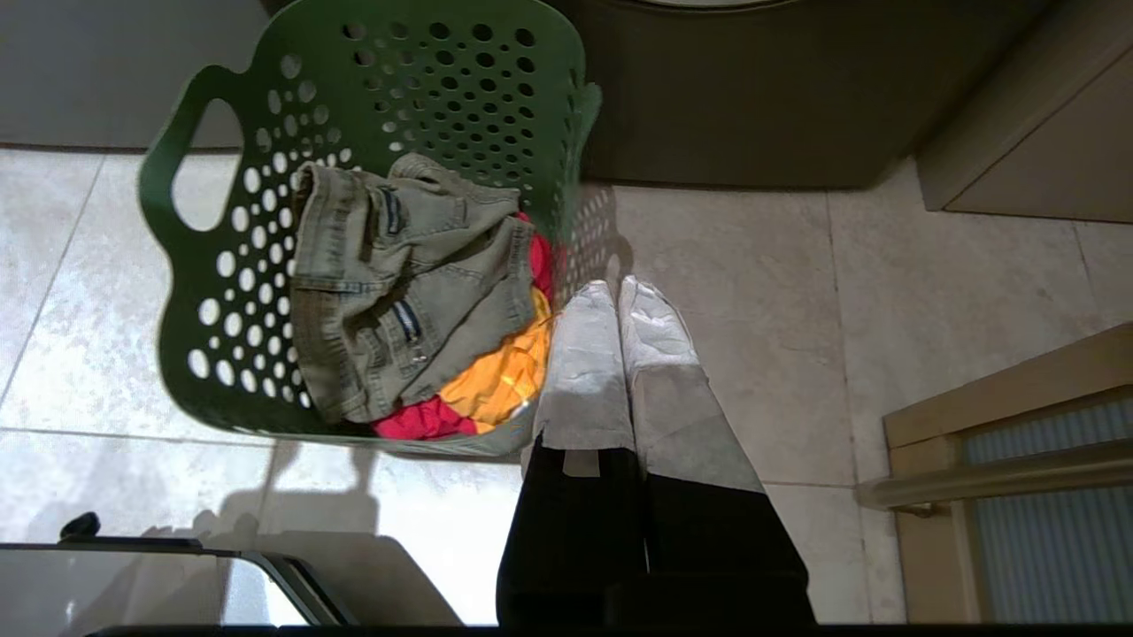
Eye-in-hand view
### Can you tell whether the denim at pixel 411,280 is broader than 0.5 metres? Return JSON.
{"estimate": false}

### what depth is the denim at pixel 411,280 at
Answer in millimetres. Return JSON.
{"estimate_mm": 592}

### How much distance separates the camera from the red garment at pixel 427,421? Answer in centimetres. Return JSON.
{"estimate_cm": 62.9}

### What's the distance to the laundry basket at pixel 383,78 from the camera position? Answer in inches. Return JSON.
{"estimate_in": 22.7}

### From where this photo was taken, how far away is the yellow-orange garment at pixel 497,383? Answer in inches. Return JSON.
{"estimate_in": 23.6}

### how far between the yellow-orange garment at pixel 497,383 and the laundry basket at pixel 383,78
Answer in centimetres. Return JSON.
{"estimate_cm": 33.1}

